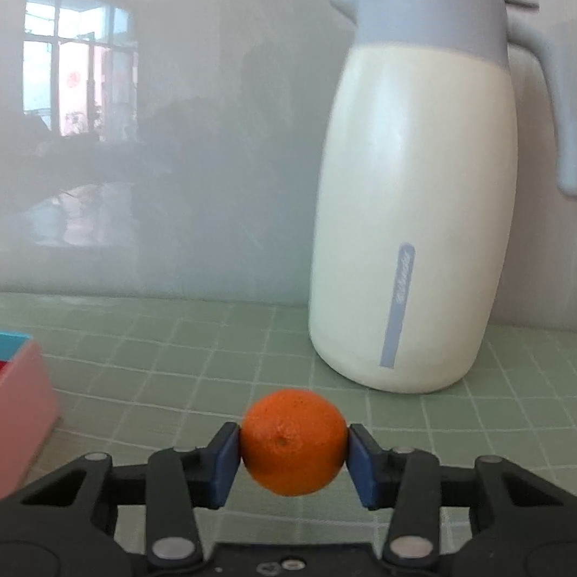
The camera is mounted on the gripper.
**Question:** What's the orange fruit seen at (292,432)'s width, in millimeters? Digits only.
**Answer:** 33

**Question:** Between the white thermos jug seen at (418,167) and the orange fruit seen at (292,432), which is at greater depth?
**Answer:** white thermos jug

